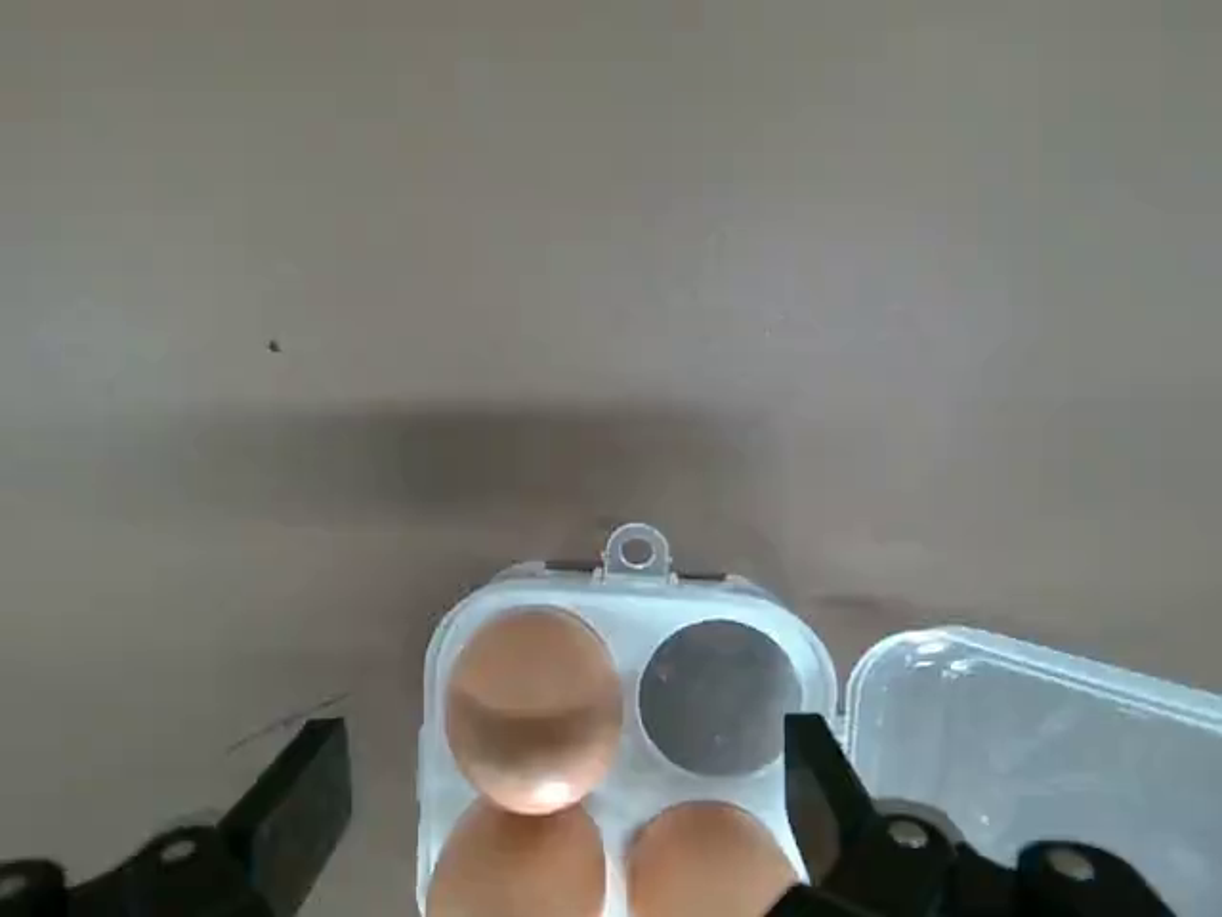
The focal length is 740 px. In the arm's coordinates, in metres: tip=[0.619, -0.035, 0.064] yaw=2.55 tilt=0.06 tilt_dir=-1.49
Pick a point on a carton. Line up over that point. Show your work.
Carton: at (632, 572)
Where the gripper would land: (579, 692)
Error right in the image ≈ 0.012 m
Error up in the image ≈ 0.025 m
Image right, in the arm's axes = (cos(yaw), sin(yaw)) = (cos(2.55), sin(2.55)) = (-0.830, 0.558)
Image up, in the arm's axes = (-sin(yaw), cos(yaw)) = (-0.558, -0.830)
Move = error right * image right + error up * image up = 0.012 * (-0.830, 0.558) + 0.025 * (-0.558, -0.830) = (-0.024, -0.014) m
Target = tip + move = (0.619, -0.035) + (-0.024, -0.014) = (0.595, -0.049) m
Distance to move = sqrt((-0.024)^2 + (-0.014)^2) = 0.028 m
Lined up already (within 0.02 m)? 0.028 >= 0.02, so no
